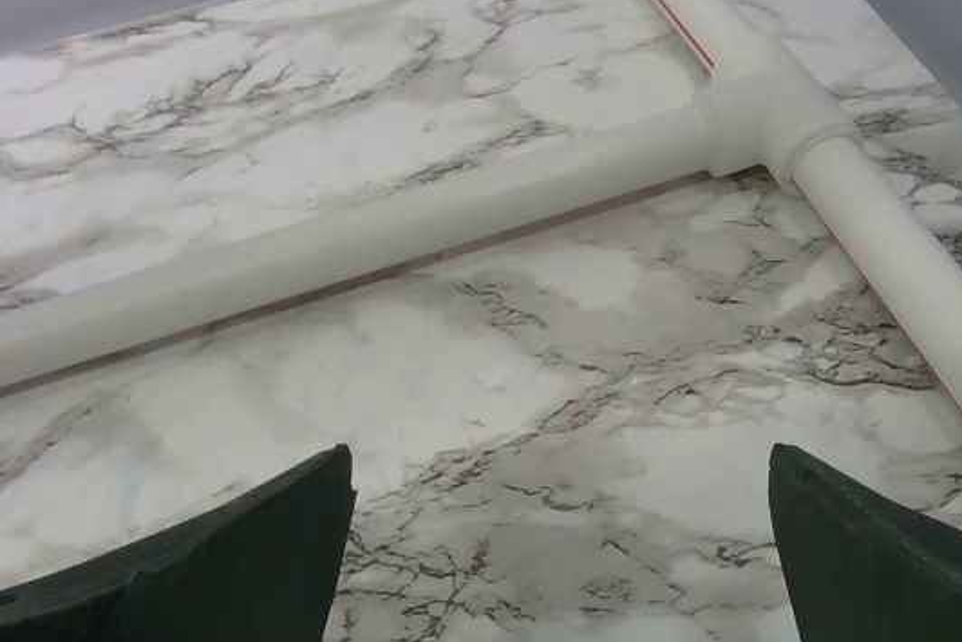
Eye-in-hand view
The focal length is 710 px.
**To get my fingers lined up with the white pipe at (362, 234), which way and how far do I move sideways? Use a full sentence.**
Lining my fingers up with the white pipe at (362, 234) takes a sideways move of 7.5 cm to the left.

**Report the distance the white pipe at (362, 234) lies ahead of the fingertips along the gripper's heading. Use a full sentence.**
In the gripper's forward direction, the gap from the tips to the white pipe at (362, 234) measures 12.7 cm.

